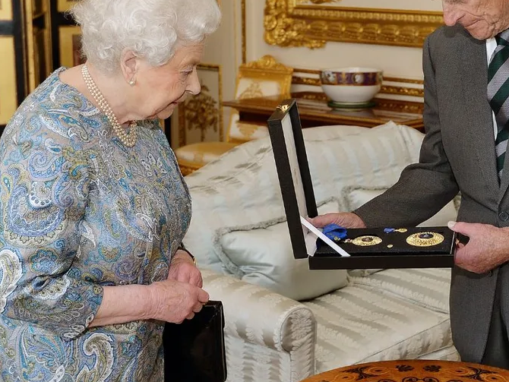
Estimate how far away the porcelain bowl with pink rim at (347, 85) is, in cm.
518.8
